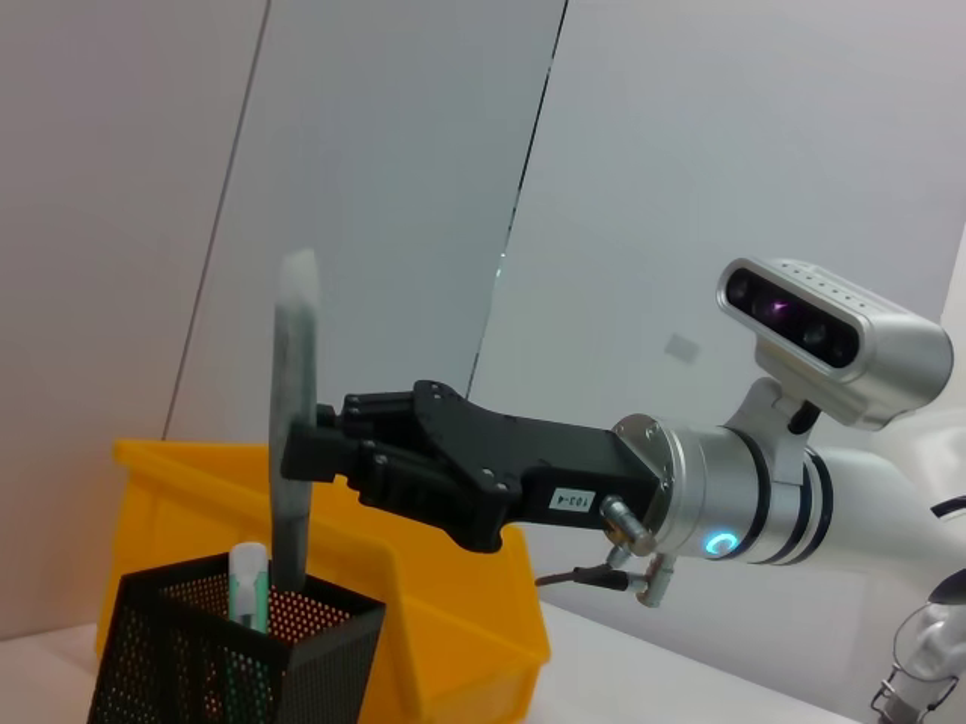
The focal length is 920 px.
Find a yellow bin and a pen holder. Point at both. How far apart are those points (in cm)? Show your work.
Yellow bin: at (464, 649), depth ~ 51.6 cm
Pen holder: at (183, 664), depth ~ 30.7 cm
Offset in the image plane ~ 10.9 cm
Depth offset = 51.6 - 30.7 = 20.9 cm
Distance = sqrt(offset in the image plane**2 + depth offset**2) = sqrt(10.9**2 + 20.9**2) = 23.6 cm
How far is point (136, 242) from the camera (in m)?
0.514
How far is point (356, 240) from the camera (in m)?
0.693
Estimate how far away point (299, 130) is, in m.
0.609
